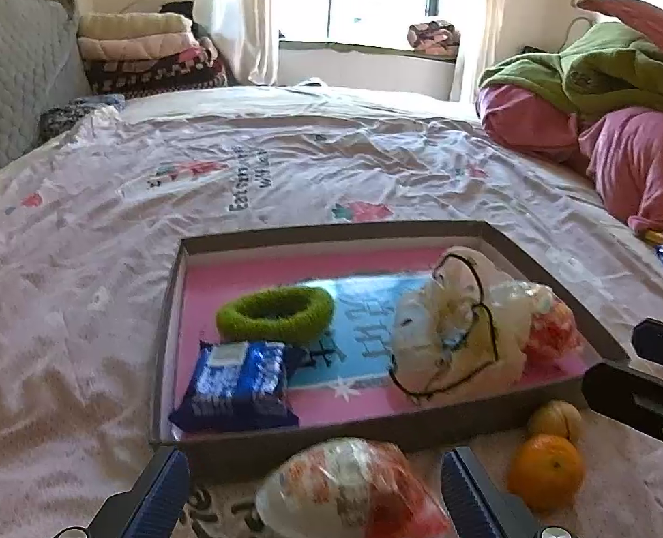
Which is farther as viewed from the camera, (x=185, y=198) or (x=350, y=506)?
(x=185, y=198)

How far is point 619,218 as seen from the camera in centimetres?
64.0

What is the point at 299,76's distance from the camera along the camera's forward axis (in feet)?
8.740

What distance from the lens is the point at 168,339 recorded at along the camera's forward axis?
256 millimetres

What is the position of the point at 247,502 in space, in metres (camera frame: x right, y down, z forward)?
(-0.041, 0.112, 0.179)

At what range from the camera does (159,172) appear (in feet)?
1.886

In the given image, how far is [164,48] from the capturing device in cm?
155.0

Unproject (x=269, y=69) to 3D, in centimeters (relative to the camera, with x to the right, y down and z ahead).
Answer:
(-38.0, -129.2, 246.3)

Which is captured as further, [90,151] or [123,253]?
[90,151]

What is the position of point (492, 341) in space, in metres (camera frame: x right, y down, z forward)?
(0.093, 0.039, 0.229)

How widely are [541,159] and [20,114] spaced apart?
1.358 metres

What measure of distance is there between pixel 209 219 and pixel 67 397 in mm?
272

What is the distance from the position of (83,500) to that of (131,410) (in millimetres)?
68

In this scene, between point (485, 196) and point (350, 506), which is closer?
point (350, 506)

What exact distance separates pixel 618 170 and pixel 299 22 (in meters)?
3.084

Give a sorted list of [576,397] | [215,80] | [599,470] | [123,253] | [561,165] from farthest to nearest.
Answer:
[215,80] → [561,165] → [123,253] → [576,397] → [599,470]

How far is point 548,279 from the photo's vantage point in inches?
12.96

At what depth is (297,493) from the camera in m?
0.141

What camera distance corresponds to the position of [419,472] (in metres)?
0.195

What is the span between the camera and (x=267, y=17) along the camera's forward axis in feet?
7.393

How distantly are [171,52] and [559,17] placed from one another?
2.953 m

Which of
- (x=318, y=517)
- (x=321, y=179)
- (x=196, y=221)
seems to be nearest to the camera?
(x=318, y=517)

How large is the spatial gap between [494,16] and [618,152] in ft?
8.412
